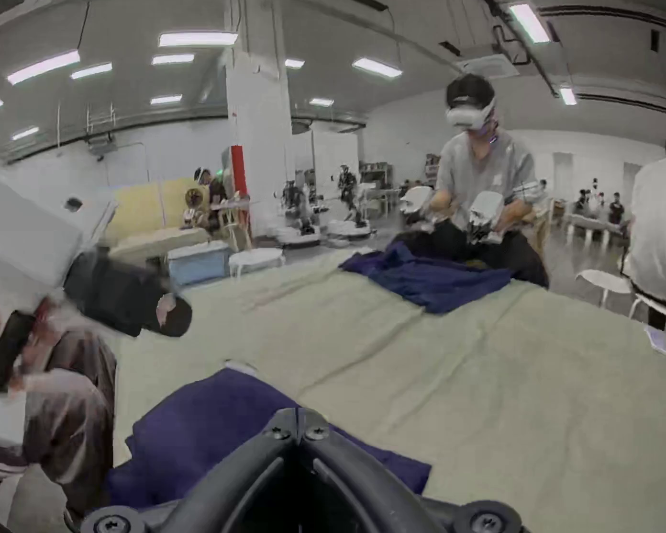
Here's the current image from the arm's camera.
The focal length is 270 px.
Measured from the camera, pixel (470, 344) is 49 centimeters away.
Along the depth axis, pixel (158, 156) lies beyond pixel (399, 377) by 595 centimeters.
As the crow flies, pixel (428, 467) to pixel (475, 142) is 125 centimeters.
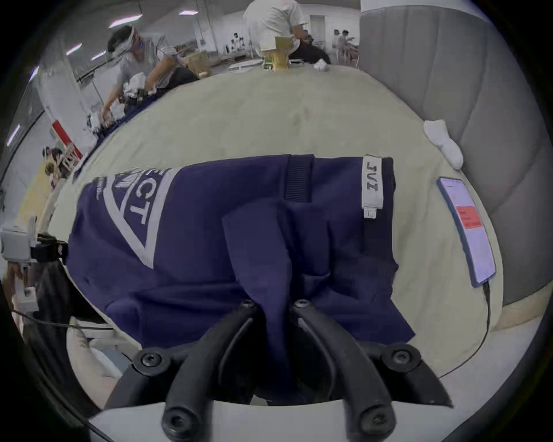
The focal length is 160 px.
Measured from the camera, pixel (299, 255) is 11 centimeters away.
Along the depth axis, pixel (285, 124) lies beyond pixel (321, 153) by 4 centimeters.
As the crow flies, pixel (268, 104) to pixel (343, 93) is 20 centimeters.
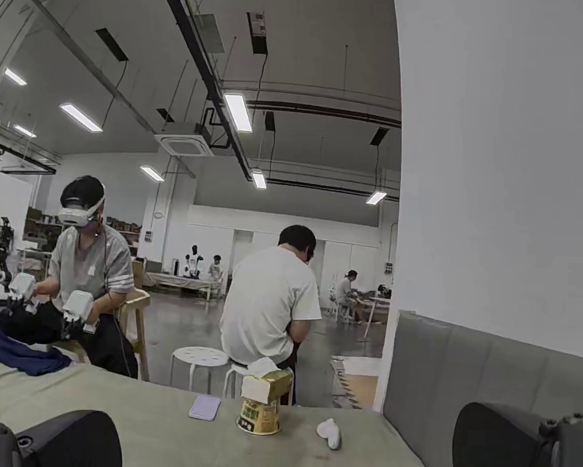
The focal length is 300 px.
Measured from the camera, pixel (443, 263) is 95 centimeters away.
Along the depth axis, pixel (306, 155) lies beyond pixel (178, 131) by 448 centimeters.
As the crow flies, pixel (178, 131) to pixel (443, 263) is 567 centimeters.
